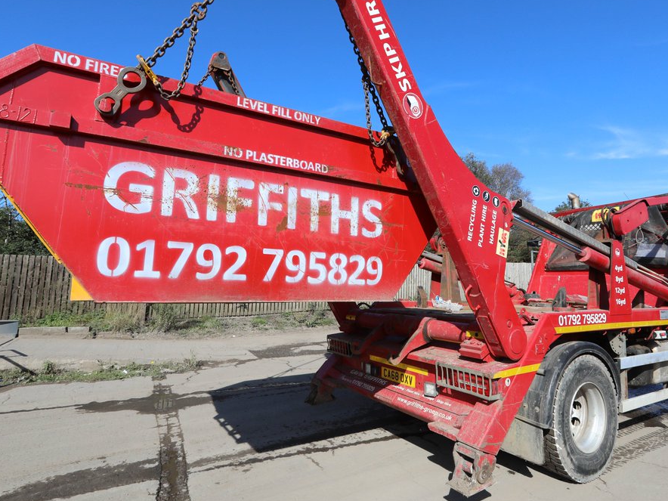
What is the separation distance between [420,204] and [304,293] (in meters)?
1.33

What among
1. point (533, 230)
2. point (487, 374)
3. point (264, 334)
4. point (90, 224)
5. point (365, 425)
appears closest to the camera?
point (90, 224)

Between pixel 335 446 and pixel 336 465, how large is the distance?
465 mm

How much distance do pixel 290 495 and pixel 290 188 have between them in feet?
8.00

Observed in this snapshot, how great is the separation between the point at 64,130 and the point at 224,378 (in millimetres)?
5961

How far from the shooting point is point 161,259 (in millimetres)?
2843

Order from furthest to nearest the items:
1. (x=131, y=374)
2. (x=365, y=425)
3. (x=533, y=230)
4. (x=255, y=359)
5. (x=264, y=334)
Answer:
(x=264, y=334) > (x=255, y=359) > (x=131, y=374) > (x=365, y=425) > (x=533, y=230)

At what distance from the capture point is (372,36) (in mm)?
3144

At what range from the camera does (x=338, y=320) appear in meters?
5.36

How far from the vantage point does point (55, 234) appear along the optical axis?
8.52 feet

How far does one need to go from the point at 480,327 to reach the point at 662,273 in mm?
4350

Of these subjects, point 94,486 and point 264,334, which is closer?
point 94,486

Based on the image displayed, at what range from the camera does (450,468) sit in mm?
4131

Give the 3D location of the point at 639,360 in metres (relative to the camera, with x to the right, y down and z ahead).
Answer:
(3.29, 1.18, 4.66)

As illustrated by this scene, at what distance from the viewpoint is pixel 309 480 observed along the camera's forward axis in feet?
12.8

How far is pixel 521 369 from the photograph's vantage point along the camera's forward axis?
3499 millimetres

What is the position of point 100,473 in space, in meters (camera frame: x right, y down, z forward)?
(-2.06, 1.97, 4.10)

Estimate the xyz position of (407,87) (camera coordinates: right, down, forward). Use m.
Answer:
(0.56, -1.22, 3.23)

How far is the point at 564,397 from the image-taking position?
3.68m

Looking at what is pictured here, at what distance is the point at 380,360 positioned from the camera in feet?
14.9

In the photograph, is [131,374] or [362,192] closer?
[362,192]

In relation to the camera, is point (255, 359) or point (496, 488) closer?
point (496, 488)

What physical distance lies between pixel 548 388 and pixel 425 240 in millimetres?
1562
